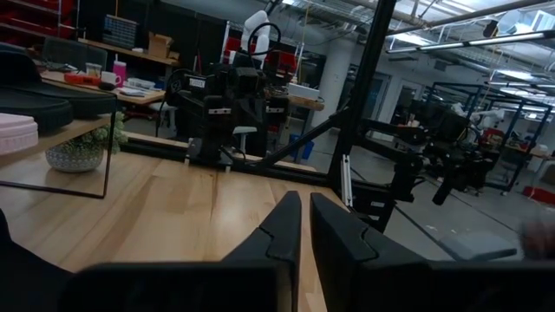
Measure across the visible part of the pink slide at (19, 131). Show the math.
Physical size ≈ 2.9 cm
Endpoints: (19, 115), (19, 150)
Size in the image = 150 − 115 = 35 px
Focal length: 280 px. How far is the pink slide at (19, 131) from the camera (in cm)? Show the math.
Depth = focal length × physical size / size in the image = 280 × 2.9 / 35 = 23.2 cm
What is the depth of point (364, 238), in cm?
6.8
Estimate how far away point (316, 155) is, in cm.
361.4
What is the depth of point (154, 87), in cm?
234.9
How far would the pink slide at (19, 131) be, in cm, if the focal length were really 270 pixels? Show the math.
Depth = focal length × physical size / size in the image = 270 × 2.9 / 35 = 22.4 cm
